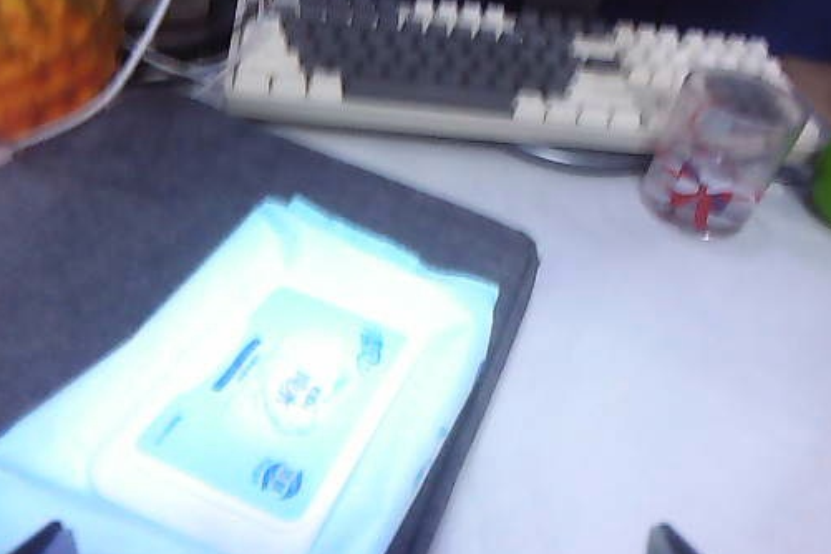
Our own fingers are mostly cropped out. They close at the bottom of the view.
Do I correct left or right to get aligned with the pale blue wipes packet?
left
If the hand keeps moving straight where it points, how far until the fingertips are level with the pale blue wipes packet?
around 12.0 cm
